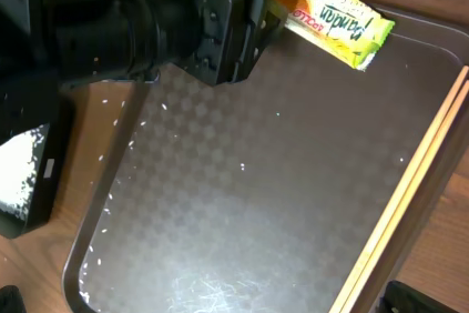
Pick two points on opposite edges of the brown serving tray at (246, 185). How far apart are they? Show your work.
True size: about 30.7 cm
Opposite edges: (129, 103), (406, 254)
Apparent size = sqrt((406 - 129)^2 + (254 - 103)^2) = 315 px
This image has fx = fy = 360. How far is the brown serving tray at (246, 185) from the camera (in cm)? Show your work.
Depth = focal length * true size / apparent size = 360 * 30.7 / 315 = 35.1 cm
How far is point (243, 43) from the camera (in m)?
0.260
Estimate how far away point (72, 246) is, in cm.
42.5
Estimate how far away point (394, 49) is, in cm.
30.4
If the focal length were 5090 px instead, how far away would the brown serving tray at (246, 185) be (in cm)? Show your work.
Depth = focal length * true size / apparent size = 5090 * 30.7 / 315 = 496.1 cm
